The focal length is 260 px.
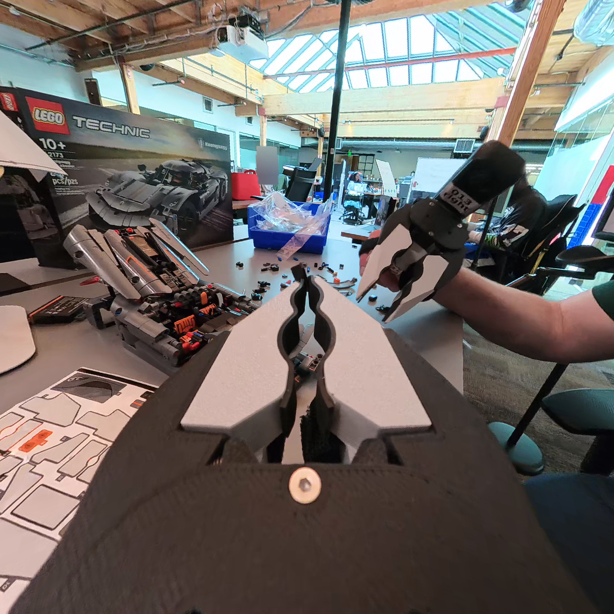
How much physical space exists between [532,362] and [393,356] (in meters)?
2.256

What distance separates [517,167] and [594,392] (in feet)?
1.591

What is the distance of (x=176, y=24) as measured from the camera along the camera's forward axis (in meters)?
4.608

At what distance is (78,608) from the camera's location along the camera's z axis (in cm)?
3.6

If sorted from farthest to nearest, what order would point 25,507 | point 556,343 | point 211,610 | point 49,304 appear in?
point 556,343 > point 49,304 > point 25,507 > point 211,610

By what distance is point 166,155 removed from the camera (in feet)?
1.750

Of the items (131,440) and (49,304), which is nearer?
(131,440)

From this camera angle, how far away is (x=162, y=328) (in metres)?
0.242

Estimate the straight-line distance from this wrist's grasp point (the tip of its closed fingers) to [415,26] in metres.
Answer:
7.278

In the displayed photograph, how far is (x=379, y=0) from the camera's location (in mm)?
3227

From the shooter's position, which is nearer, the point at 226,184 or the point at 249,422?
the point at 249,422

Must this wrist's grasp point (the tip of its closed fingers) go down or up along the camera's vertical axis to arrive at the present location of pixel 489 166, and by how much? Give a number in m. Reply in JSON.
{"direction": "up", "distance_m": 0.108}

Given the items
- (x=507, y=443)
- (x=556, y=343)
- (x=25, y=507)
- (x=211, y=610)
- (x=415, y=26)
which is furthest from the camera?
(x=415, y=26)

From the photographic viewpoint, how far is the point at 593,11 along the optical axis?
2.410 meters

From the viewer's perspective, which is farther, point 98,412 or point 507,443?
point 507,443

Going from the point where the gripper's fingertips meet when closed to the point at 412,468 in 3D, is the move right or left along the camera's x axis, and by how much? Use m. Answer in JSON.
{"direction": "right", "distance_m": 0.022}

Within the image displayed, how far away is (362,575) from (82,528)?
5.0cm

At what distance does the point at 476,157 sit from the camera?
22.6 centimetres

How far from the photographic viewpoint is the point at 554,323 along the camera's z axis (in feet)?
1.260

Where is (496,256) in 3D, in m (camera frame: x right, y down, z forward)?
(1.338, -0.359, 1.823)

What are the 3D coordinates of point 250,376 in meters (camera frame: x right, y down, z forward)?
(-0.017, 0.021, 0.076)

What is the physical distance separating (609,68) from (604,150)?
5.343 feet

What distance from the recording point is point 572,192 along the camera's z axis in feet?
13.429

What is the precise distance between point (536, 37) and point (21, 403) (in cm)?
457.8

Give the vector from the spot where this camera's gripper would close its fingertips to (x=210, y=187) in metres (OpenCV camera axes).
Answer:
(-0.240, -0.282, 0.490)

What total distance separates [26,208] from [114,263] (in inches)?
12.33

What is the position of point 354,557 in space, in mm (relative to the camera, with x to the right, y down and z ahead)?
(8, 40, 41)
